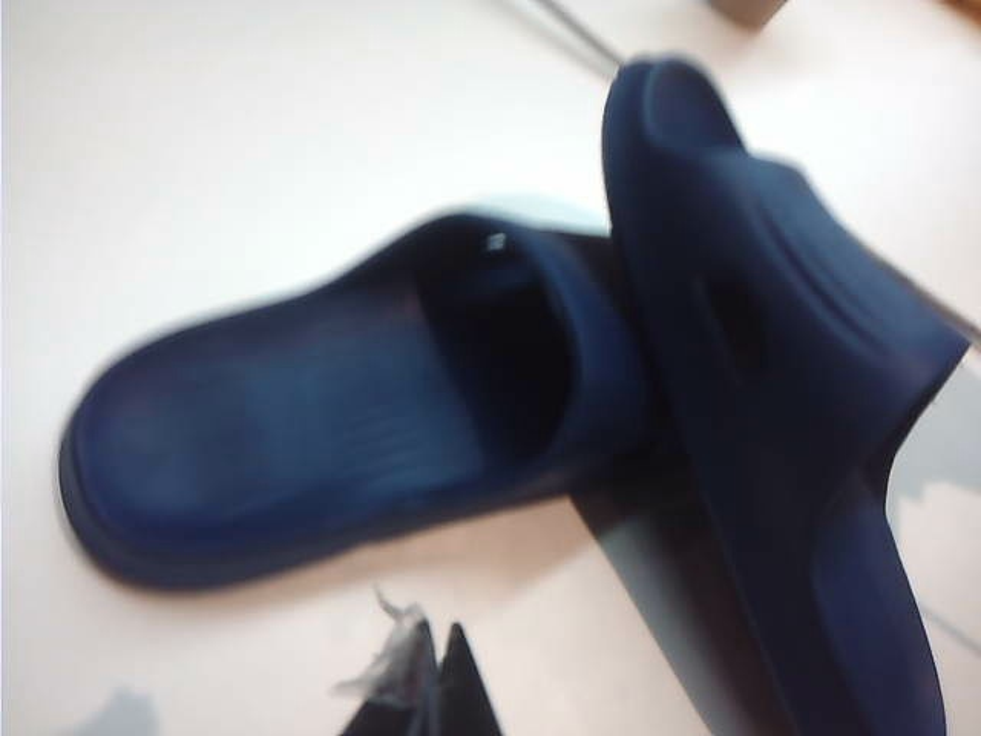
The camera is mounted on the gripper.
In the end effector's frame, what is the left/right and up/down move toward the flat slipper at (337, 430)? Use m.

Left: 0.05 metres and down: 0.05 metres.

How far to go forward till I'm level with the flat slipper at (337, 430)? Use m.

0.13 metres.

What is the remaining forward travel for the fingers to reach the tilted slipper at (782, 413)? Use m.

0.12 metres.

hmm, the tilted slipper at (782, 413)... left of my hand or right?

Right.

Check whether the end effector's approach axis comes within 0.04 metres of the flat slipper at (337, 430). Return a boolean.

False

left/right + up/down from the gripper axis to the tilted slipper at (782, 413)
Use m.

Right: 0.09 metres and down: 0.04 metres.

